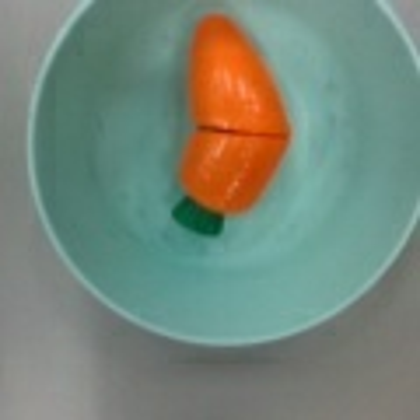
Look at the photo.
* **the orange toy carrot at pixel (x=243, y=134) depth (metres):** 0.180
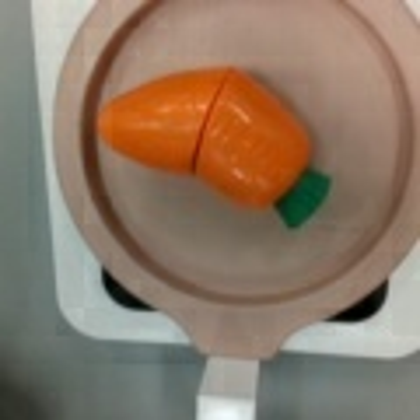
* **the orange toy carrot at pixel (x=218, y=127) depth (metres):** 0.151
